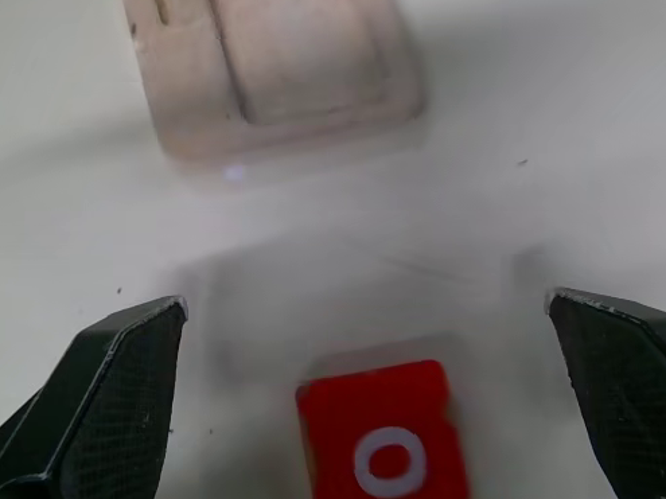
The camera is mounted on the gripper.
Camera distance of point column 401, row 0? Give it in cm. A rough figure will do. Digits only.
15
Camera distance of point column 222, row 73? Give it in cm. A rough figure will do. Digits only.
14
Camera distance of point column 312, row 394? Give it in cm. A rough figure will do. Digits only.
11
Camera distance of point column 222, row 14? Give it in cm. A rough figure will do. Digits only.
14
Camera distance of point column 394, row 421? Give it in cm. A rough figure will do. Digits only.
11
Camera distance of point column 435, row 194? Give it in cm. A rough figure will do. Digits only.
14
